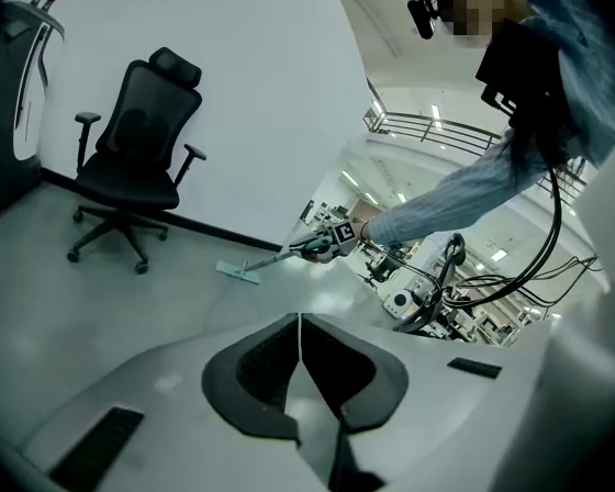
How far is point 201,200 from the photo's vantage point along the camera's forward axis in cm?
114.0

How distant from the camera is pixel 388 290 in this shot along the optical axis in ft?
9.61

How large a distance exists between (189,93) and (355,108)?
1.42m

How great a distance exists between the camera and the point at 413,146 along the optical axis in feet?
7.68

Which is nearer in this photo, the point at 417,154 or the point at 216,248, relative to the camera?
the point at 216,248

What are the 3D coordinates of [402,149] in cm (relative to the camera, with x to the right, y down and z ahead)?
(176.2, -171.5, 253.6)

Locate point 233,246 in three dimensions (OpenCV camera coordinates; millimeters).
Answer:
(-695, 11, 1467)

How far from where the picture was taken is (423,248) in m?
2.18

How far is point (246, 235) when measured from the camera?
1.58 m

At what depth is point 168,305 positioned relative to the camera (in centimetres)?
62.7

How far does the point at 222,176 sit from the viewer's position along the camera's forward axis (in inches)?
43.93

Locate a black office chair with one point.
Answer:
(140, 140)

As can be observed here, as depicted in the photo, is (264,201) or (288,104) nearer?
(288,104)

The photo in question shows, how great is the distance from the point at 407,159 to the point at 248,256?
9.839 ft

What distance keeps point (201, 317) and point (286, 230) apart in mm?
1261

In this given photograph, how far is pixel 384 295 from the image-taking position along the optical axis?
2921mm

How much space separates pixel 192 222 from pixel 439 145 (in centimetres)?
375.9

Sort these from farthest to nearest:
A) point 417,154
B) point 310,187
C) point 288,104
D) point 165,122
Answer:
point 417,154
point 310,187
point 288,104
point 165,122

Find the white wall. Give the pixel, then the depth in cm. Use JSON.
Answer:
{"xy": [249, 85], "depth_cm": 79.4}
